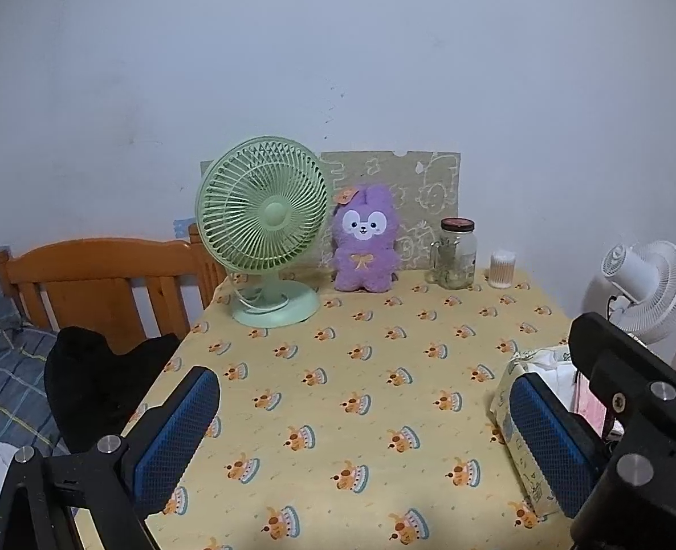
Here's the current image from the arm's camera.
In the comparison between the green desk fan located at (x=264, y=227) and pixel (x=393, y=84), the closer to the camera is the green desk fan located at (x=264, y=227).
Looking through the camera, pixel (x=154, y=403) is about 423 mm away.
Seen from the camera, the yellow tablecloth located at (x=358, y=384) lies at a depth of 464 mm.
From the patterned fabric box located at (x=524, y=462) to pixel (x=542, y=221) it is 687 mm.
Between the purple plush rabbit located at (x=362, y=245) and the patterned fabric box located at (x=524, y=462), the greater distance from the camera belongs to the purple plush rabbit.
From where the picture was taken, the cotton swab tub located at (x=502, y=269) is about 699 mm away.
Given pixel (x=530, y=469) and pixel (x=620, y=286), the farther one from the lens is pixel (x=620, y=286).
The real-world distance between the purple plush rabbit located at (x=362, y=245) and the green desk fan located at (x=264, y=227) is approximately 254 mm.
